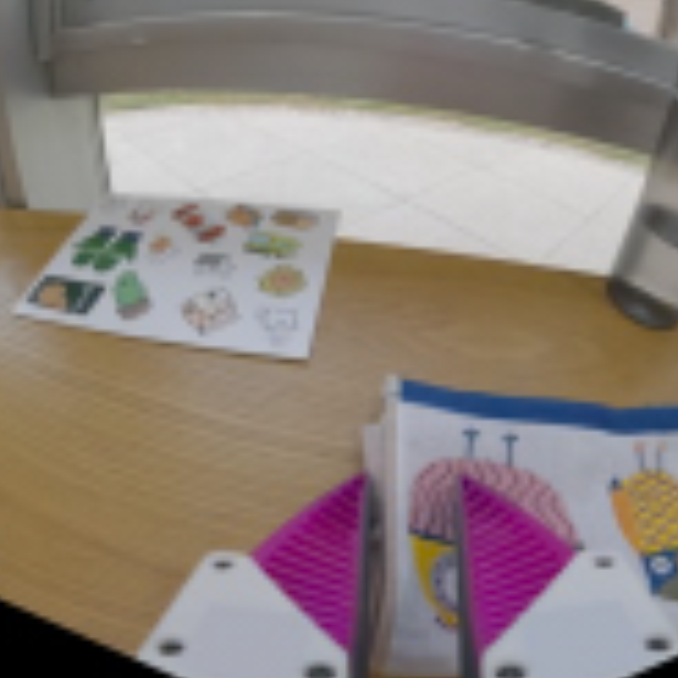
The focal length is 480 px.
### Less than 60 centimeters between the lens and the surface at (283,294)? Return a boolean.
true

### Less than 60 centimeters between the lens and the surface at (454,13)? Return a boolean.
true

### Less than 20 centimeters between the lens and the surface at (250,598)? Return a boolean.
true

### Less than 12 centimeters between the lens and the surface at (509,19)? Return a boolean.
false

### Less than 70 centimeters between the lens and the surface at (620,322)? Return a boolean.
true

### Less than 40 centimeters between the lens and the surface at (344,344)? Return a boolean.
true

